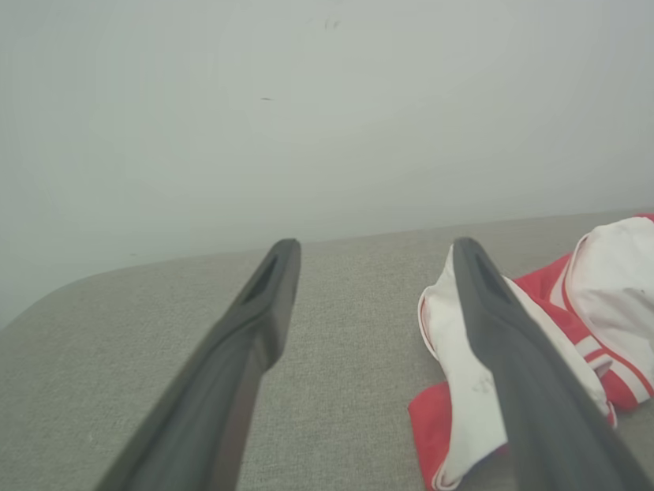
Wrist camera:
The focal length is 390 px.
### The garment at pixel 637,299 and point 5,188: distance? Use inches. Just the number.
32.1

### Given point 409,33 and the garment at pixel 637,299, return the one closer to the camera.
garment at pixel 637,299

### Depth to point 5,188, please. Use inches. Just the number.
25.5

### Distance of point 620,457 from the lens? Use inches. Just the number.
1.9

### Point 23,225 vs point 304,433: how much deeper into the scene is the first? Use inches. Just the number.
16.8

